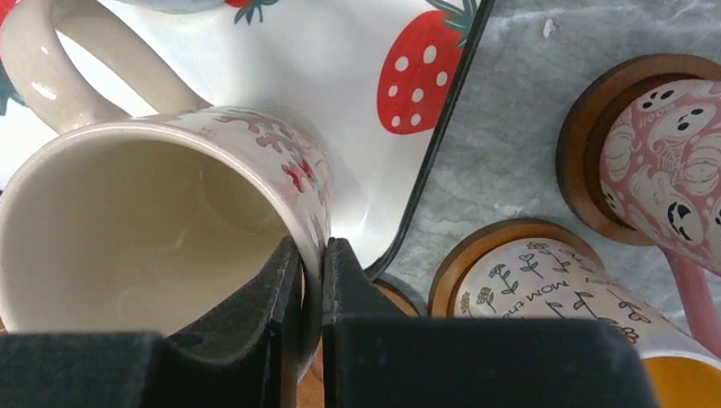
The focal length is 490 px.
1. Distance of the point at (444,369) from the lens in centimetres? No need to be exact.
Maybe 3 cm.
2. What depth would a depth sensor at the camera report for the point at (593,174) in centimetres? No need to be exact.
28 cm, roughly.
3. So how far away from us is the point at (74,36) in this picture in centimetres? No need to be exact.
Roughly 14 cm from the viewpoint.
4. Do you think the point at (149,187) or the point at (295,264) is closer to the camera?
Looks like the point at (295,264).
